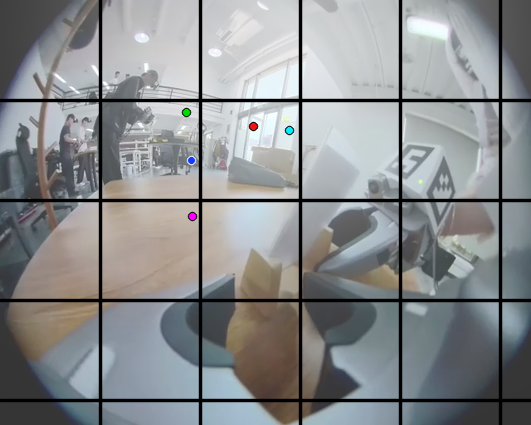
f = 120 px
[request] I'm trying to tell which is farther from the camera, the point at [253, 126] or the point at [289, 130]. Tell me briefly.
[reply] The point at [253, 126] sits farther back.
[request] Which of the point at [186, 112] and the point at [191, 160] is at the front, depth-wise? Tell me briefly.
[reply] It looks like the point at [191, 160] is nearer.
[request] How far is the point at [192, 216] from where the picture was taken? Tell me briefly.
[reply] I'd say 0.26 meters.
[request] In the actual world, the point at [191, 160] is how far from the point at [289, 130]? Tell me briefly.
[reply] Somewhere around 2.82 meters.
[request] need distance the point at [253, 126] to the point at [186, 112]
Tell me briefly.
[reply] Estimated: 3.03 meters.
